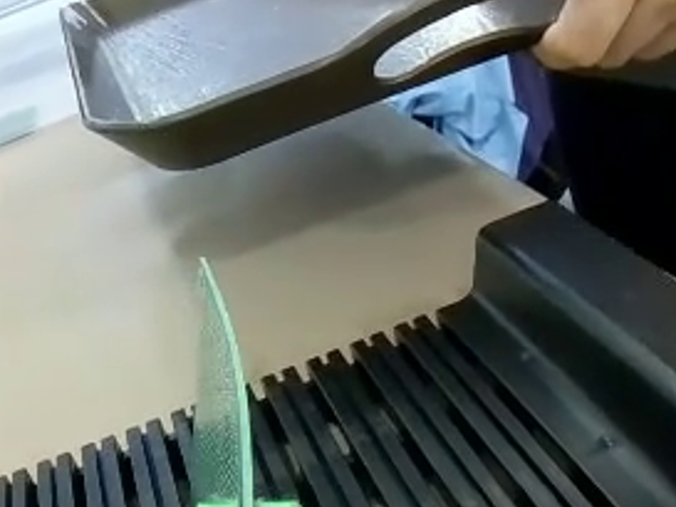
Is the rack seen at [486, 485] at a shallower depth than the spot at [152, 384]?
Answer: Yes.
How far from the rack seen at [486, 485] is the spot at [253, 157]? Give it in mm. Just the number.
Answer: 331
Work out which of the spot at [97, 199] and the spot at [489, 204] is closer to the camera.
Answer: spot at [489, 204]
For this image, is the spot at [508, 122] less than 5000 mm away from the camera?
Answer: Yes.
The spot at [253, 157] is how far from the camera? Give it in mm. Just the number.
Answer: 525
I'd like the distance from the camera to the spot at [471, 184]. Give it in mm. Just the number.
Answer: 420
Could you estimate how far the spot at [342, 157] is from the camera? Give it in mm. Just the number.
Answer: 491
